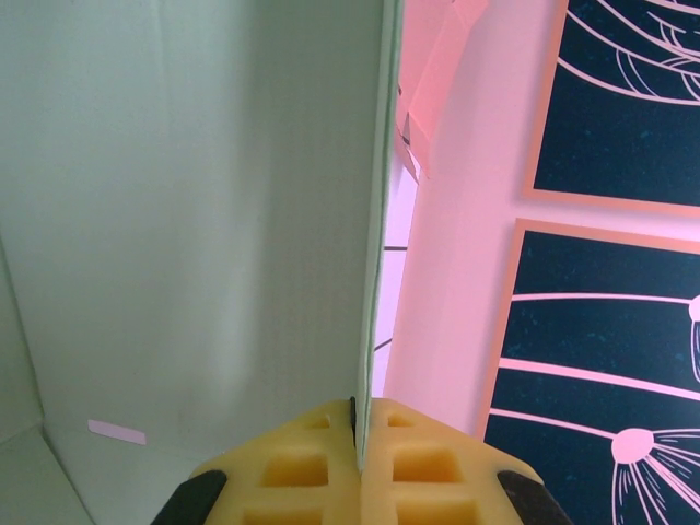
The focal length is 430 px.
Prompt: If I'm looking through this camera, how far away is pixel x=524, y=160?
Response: That's 0.448m.

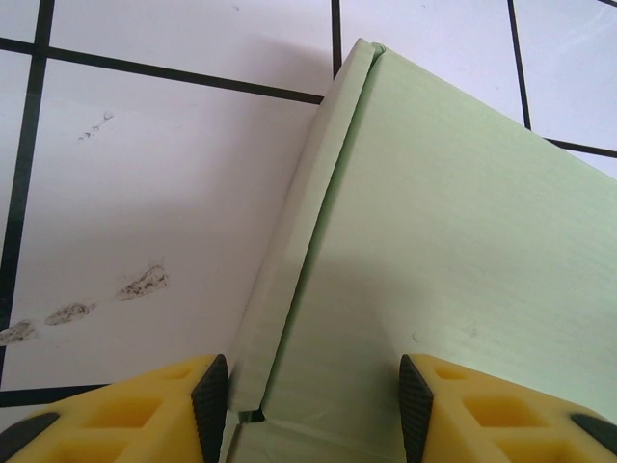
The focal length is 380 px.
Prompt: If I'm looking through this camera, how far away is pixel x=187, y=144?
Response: That's 0.125m.

